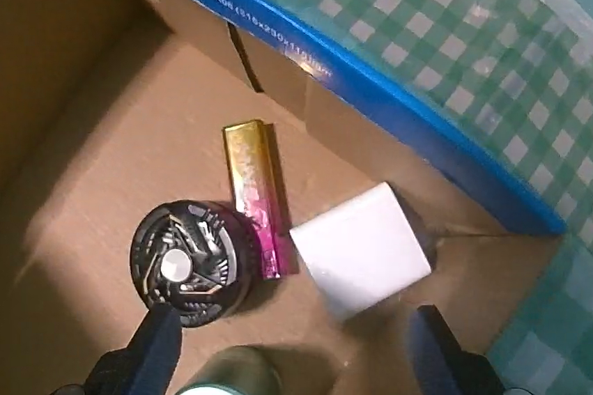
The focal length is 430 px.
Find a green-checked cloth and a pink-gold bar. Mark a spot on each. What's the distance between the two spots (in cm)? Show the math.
Green-checked cloth: at (451, 19), depth ~ 56.3 cm
Pink-gold bar: at (257, 200), depth ~ 20.6 cm
Offset across the image ~ 36.9 cm
Depth offset = 56.3 - 20.6 = 35.7 cm
Distance = sqrt(offset across the image**2 + depth offset**2) = sqrt(36.9**2 + 35.7**2) = 51.3 cm
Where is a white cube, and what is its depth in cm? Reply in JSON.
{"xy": [362, 249], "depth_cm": 18.7}
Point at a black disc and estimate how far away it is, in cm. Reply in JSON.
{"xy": [189, 262], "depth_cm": 18.1}
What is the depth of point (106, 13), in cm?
20.4
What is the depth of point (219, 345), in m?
0.21
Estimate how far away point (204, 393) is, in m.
0.15
